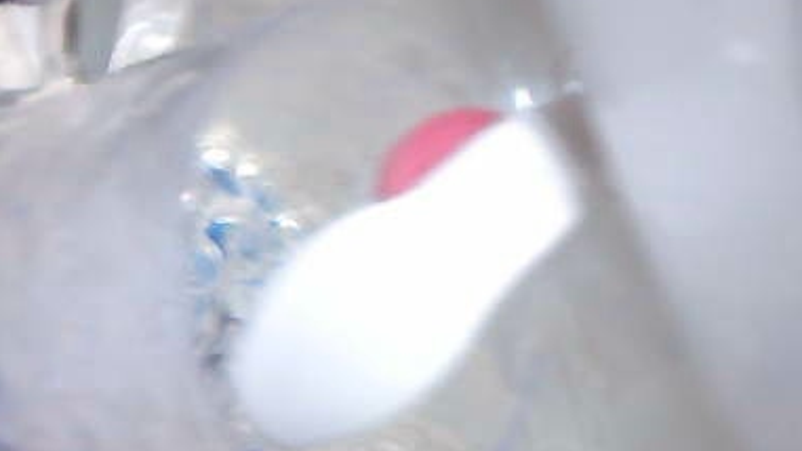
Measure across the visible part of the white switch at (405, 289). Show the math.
True span ≈ 2.1 cm
Opposite edges: (356, 211), (455, 368)
Span in the image = √((455 - 356)² + (368 - 211)²) = 186 px
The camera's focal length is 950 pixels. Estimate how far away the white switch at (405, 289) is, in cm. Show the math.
Depth = focal length × true span / span in the image = 950 × 2.1 / 186 = 10.7 cm
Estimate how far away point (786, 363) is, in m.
0.090
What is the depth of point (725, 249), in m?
0.091
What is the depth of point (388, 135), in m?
0.132
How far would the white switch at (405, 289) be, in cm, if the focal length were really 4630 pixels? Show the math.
Depth = focal length × true span / span in the image = 4630 × 2.1 / 186 = 52.3 cm
